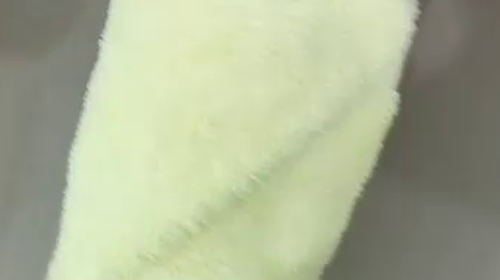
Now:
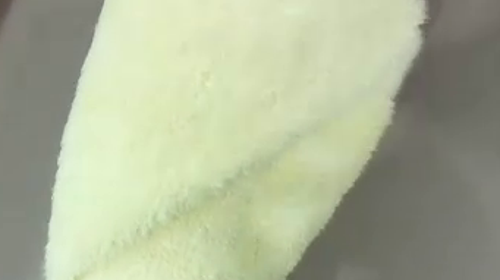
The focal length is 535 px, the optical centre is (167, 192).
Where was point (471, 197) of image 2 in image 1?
[435, 247]
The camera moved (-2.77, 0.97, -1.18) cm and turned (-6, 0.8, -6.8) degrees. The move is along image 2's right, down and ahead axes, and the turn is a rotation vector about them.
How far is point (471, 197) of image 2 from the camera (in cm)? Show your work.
Match in image 1: (435, 247)
Lens distortion: too large to triangulate
Depth: about 17.8 cm
